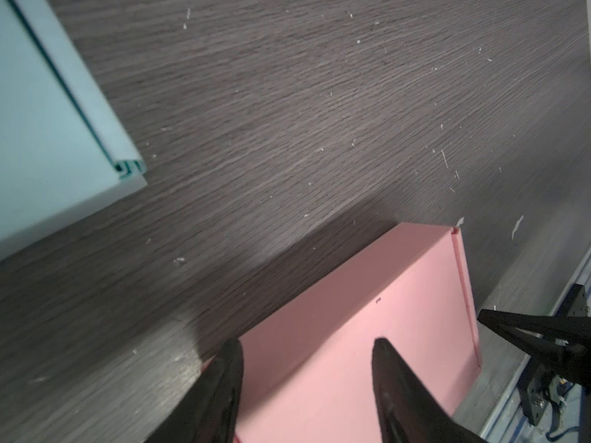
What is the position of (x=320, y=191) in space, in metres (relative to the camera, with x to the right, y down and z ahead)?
(0.016, -0.017, 0.150)

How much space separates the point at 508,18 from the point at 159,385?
1.284ft

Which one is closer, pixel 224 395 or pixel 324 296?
pixel 224 395

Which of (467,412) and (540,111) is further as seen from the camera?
(540,111)

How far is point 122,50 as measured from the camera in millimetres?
100

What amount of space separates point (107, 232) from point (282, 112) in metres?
0.096

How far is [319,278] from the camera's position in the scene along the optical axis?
0.155m

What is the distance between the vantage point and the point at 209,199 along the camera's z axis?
0.122m

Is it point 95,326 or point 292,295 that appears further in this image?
point 292,295

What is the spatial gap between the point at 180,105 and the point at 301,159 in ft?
0.212

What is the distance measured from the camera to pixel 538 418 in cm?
30.4

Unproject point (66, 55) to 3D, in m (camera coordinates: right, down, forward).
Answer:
(-0.057, -0.039, 0.064)

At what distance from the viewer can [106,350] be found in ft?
0.359

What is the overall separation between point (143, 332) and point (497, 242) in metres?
0.309

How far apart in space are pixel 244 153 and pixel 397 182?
0.368ft

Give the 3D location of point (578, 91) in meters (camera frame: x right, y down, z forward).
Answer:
(0.397, -0.170, 0.326)

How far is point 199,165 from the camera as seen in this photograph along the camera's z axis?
11.8 centimetres

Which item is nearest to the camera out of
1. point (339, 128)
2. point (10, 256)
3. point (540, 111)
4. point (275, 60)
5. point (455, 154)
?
point (10, 256)

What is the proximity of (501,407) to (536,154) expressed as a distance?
274mm

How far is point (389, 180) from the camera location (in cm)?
17.5

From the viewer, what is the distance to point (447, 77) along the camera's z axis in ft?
0.640

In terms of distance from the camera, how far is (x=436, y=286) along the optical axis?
140 mm

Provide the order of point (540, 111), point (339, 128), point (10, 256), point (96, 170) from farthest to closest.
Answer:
1. point (540, 111)
2. point (339, 128)
3. point (10, 256)
4. point (96, 170)
